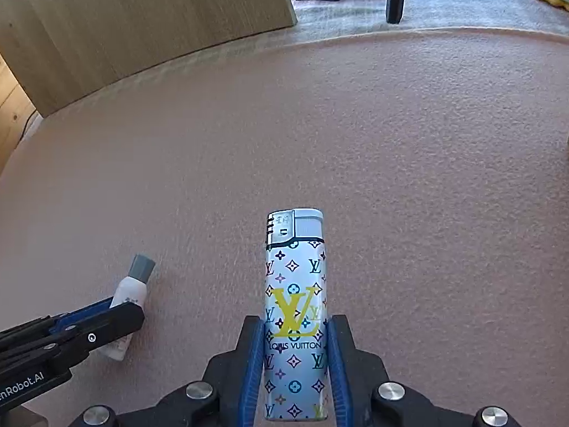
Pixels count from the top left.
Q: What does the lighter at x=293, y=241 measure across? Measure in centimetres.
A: 2.2 cm
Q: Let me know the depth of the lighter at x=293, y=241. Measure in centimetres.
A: 13.2 cm
